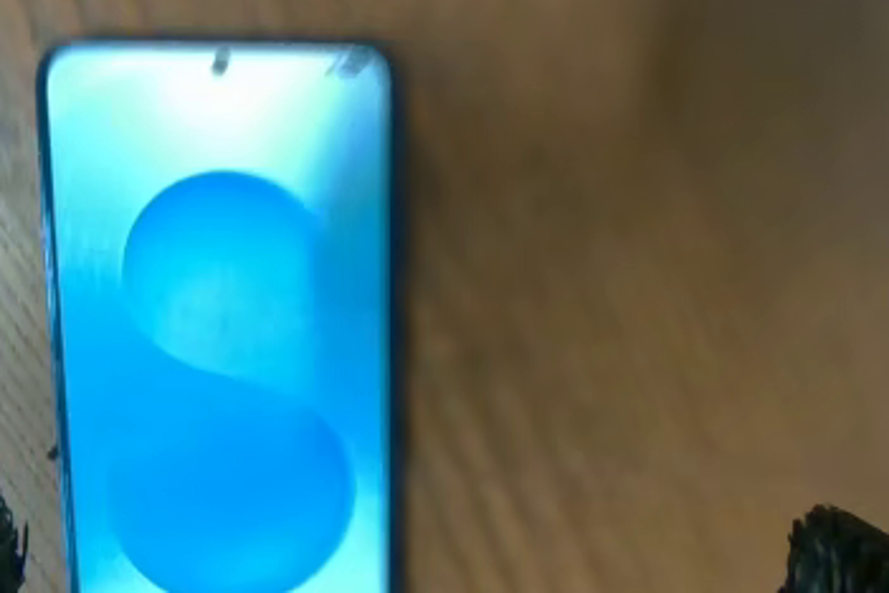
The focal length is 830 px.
**do i go right to grab the phone seen at (x=219, y=140)? Reply YES or NO.**
NO

**How far past the fingertips, in the pointing direction, is the phone seen at (x=219, y=140)? (Unit: inches) No need to be exact.**
4 inches

